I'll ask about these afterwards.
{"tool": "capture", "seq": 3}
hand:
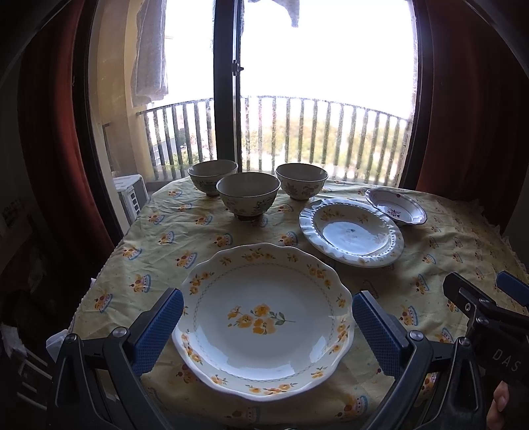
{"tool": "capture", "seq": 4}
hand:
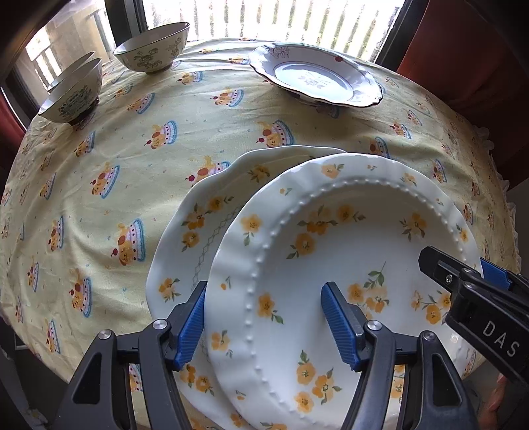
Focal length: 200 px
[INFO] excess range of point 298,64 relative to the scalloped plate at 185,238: 11 centimetres
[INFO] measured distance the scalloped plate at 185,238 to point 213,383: 9 centimetres
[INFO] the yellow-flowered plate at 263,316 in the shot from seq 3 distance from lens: 24 centimetres
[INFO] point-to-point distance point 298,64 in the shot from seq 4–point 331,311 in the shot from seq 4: 31 centimetres
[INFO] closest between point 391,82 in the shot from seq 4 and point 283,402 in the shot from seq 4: point 283,402 in the shot from seq 4
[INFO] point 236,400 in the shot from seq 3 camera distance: 15 centimetres
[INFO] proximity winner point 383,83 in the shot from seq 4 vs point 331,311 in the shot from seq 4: point 331,311 in the shot from seq 4
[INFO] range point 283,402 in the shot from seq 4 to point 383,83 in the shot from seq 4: 45 centimetres
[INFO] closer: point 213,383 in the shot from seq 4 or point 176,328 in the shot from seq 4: point 176,328 in the shot from seq 4
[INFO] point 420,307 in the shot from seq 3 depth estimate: 23 centimetres
